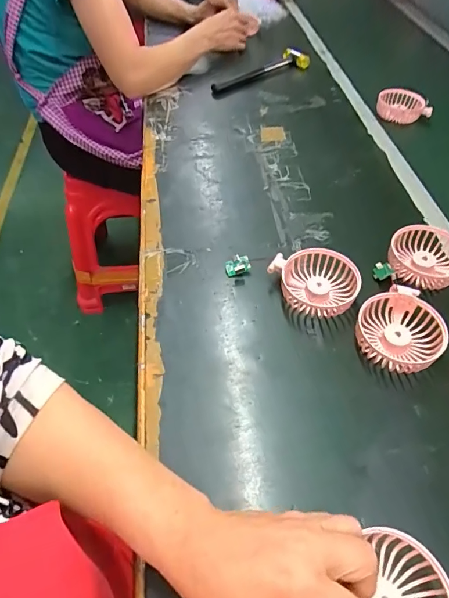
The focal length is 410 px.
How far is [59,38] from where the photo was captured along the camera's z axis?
0.774 metres

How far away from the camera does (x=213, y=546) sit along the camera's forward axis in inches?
10.54

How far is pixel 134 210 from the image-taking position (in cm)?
104.4

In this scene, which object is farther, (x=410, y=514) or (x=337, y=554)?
(x=410, y=514)

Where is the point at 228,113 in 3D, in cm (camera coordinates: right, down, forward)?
(0.8, -34.3, 75.4)

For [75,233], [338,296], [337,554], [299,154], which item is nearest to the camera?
[337,554]

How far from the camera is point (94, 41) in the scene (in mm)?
829

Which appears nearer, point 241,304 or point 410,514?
point 410,514

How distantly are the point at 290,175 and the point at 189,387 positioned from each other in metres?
0.387

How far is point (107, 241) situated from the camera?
1.512 metres

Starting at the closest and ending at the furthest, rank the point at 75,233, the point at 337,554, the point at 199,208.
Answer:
the point at 337,554 < the point at 199,208 < the point at 75,233

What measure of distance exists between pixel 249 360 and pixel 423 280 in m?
0.231

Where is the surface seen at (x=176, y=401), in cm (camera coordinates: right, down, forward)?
(-4.8, 10.2, 40.8)

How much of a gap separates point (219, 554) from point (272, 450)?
0.416 feet

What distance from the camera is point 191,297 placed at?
0.487 metres

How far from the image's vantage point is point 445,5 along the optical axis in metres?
1.402

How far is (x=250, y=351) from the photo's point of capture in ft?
1.470

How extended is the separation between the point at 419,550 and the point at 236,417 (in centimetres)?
17.9

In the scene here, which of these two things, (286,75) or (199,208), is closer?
(199,208)

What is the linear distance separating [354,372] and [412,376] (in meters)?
0.057

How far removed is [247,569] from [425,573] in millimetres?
153

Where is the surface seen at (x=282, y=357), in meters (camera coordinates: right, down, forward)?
(0.063, 0.064, 0.441)

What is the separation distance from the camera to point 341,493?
354 millimetres
